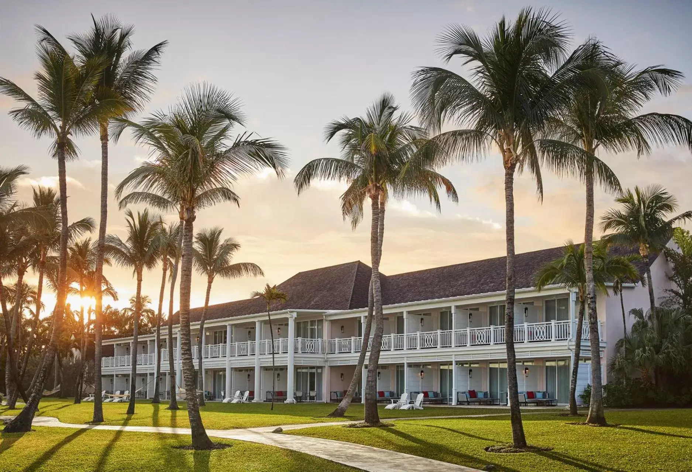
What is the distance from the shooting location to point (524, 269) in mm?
35250

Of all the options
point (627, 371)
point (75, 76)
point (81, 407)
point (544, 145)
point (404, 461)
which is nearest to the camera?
point (404, 461)

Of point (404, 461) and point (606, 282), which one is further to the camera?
point (606, 282)

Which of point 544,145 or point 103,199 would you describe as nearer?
point 544,145

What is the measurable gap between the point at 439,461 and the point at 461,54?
8.91 m

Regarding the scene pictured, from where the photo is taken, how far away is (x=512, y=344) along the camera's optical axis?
1583 centimetres

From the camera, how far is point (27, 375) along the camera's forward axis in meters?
65.7

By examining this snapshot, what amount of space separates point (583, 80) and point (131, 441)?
1341 cm

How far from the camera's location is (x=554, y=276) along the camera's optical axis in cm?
2466

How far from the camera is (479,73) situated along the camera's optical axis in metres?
17.0

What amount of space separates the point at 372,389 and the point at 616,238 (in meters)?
14.4

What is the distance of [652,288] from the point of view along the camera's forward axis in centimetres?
3062

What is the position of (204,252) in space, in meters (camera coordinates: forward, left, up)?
(36.62, 6.98, -0.81)

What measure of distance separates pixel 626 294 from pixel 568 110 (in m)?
16.7

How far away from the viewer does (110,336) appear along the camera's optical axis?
257 ft

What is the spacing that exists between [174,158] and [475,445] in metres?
9.44

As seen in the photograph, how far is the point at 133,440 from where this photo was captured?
18188 millimetres

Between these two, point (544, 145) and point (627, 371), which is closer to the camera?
point (544, 145)

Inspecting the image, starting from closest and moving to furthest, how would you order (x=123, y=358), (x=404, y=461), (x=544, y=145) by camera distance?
(x=404, y=461) → (x=544, y=145) → (x=123, y=358)

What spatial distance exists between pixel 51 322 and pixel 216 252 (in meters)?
25.3

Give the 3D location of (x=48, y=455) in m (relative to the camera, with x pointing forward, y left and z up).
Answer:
(15.42, 6.16, -4.56)

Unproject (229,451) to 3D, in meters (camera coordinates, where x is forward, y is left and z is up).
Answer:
(15.68, 2.46, -4.56)

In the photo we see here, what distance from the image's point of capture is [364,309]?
3931cm
